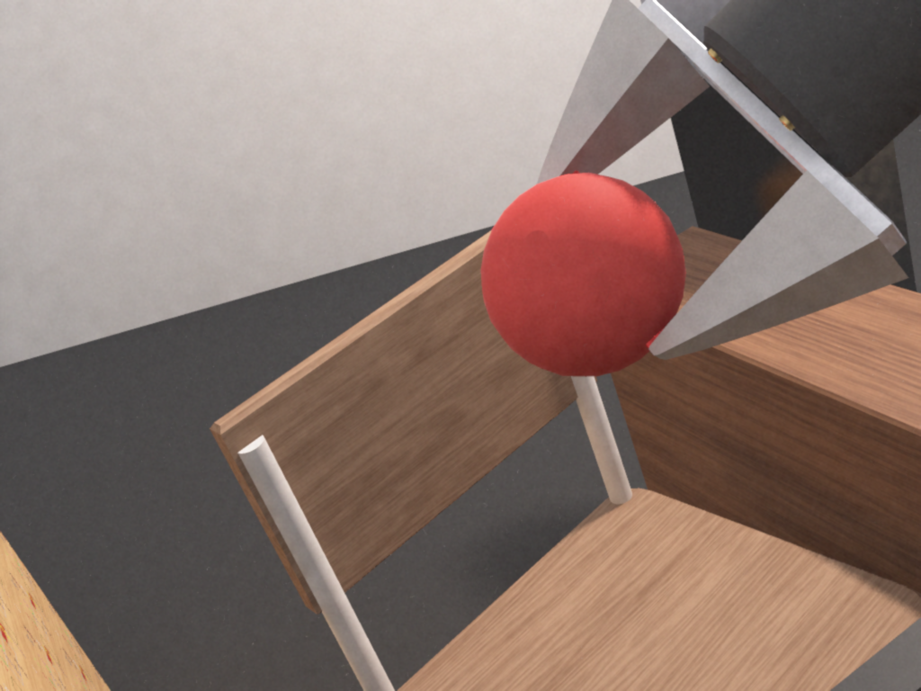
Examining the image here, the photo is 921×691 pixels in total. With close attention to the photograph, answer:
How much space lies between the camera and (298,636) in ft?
6.700

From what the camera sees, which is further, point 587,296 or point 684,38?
point 684,38

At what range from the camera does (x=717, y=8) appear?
4.444 feet

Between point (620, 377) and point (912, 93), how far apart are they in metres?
1.228

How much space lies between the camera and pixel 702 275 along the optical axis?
4.591ft

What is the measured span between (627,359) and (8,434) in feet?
10.733

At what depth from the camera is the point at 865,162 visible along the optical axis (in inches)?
12.46

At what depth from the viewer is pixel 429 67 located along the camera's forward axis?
3.158m

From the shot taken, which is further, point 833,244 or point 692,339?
point 692,339

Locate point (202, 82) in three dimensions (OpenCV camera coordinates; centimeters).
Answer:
(-75.8, -77.3, 322.3)

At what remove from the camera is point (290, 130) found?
3280mm

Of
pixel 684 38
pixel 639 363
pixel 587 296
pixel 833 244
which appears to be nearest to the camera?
pixel 833 244

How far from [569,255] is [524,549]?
1.773m

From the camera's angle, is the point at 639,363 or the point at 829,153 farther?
the point at 639,363

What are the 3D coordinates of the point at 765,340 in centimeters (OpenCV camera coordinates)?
(34.2, -0.6, 122.7)

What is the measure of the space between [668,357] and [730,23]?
97 millimetres

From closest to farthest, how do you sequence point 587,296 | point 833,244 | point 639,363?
point 833,244 → point 587,296 → point 639,363

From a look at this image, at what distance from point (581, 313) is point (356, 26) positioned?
9.694 feet

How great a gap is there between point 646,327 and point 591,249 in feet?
0.095

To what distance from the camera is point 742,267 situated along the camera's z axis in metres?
0.307

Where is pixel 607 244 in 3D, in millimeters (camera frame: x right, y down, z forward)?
(42, -29, 313)

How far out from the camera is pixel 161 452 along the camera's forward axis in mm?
2850

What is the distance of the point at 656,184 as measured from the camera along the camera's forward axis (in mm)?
3247
